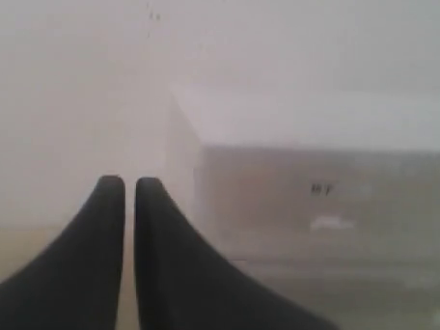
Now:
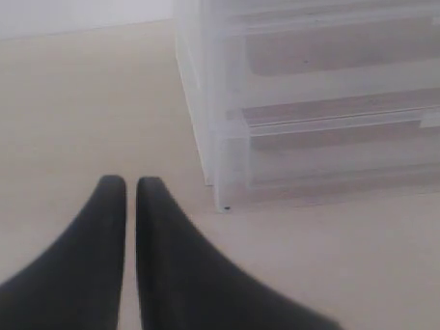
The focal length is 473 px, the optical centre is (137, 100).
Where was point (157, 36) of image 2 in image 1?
hidden
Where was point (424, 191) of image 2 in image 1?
out of view
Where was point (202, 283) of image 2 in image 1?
on the gripper
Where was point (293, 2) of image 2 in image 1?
[287, 242]
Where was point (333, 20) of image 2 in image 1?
[324, 263]
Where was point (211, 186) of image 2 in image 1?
out of view
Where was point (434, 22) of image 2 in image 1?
[417, 277]
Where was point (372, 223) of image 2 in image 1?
out of view
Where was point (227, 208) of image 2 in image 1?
out of view
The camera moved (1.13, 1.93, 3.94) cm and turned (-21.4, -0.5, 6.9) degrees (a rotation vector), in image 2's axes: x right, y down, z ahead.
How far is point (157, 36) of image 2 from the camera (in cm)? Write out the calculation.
Same point in image 1: hidden, so can't triangulate
Depth by eye ≈ 65.1 cm
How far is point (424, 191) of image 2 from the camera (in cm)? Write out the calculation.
Same point in image 1: out of view, so can't triangulate
Depth by eye ≈ 37.0 cm
